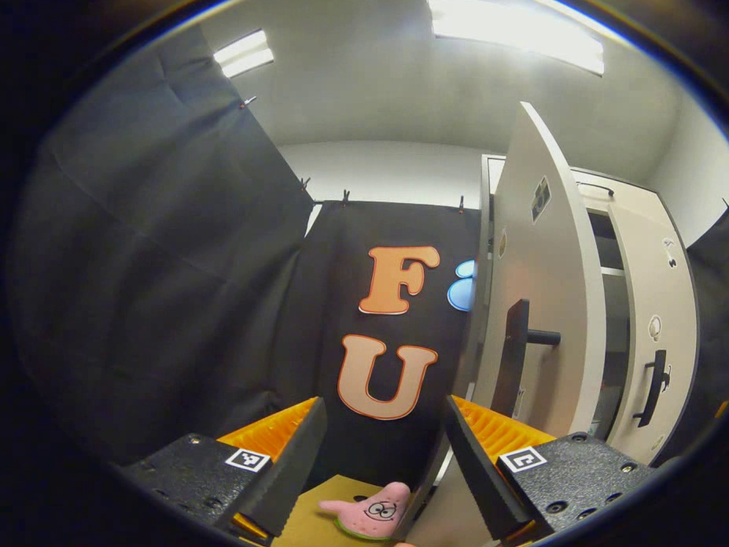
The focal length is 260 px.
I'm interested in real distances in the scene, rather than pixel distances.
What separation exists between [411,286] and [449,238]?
0.278 metres

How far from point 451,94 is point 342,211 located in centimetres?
125.9

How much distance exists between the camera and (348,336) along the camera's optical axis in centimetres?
84.9

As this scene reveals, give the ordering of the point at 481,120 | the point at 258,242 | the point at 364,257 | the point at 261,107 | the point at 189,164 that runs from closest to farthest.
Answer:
1. the point at 189,164
2. the point at 258,242
3. the point at 364,257
4. the point at 481,120
5. the point at 261,107

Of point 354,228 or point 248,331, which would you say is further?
point 354,228

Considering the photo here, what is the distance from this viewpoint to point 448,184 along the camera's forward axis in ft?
4.472

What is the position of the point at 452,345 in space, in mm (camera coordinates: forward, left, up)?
(776, -292, -274)

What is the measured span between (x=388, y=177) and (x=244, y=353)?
52.85 inches

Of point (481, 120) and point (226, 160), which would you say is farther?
point (481, 120)

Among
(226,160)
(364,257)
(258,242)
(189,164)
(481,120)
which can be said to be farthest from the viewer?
(481,120)

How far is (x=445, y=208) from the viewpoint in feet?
3.381

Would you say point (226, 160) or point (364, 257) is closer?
point (226, 160)

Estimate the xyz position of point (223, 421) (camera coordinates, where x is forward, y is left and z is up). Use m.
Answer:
(0.524, 0.423, -0.478)

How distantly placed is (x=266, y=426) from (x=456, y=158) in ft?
6.001

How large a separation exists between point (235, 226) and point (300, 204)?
0.433m

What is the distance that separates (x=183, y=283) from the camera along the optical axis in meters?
0.517

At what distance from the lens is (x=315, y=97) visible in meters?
1.503

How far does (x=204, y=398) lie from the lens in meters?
0.497

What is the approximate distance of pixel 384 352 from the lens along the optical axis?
80.6 centimetres

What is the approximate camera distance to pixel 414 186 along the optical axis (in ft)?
4.554

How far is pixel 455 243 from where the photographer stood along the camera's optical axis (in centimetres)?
93.6

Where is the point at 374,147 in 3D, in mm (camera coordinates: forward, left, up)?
(1702, -57, 1089)

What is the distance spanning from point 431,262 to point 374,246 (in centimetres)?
23.8
